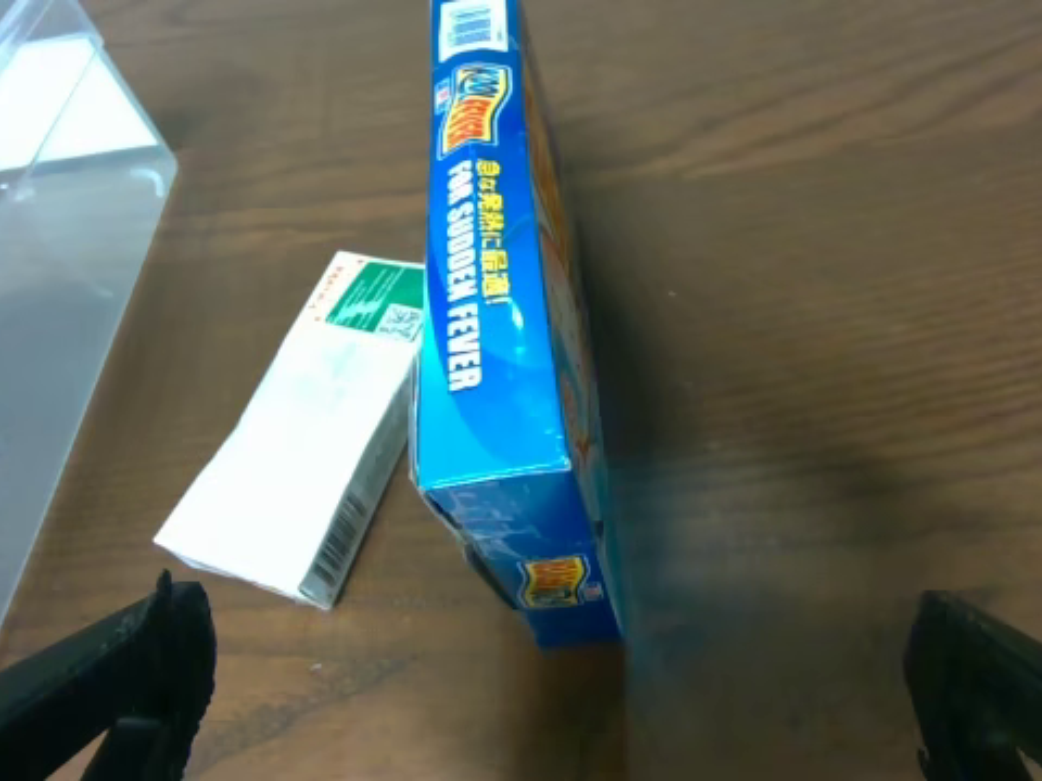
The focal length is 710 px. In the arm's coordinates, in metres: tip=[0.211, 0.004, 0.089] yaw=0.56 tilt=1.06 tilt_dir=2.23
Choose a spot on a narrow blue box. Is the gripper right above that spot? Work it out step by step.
Narrow blue box: pixel (504, 326)
Going straight down, the gripper lands at: (630, 759)
Offset right in the image ≈ -0.011 m
Offset up in the image ≈ 0.058 m
Image right, in the arm's axes = (cos(yaw), sin(yaw)) = (cos(0.56), sin(0.56)) = (0.847, 0.531)
Image up, in the arm's axes = (-sin(yaw), cos(yaw)) = (-0.531, 0.847)
Move = offset right × image right + offset up × image up = -0.011 × (0.847, 0.531) + 0.058 × (-0.531, 0.847) = (-0.040, 0.043) m
New position = tip + move = (0.211, 0.004) + (-0.040, 0.043) = (0.171, 0.047) m
Distance to move = √((-0.040)² + 0.043²) = 0.059 m
Lined up (within 0.02 m)? 0.059 ≥ 0.02, so no
